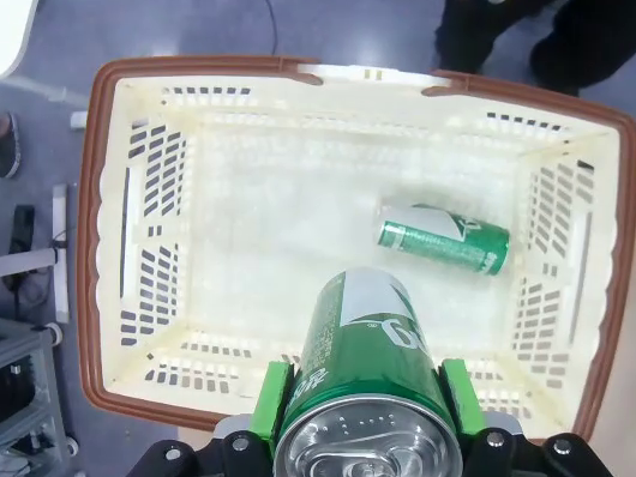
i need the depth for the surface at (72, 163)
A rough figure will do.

141 centimeters.

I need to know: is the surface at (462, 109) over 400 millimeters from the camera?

Nope.

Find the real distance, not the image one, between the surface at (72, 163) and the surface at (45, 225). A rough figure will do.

27 centimeters.

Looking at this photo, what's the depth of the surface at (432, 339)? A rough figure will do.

46 centimeters.

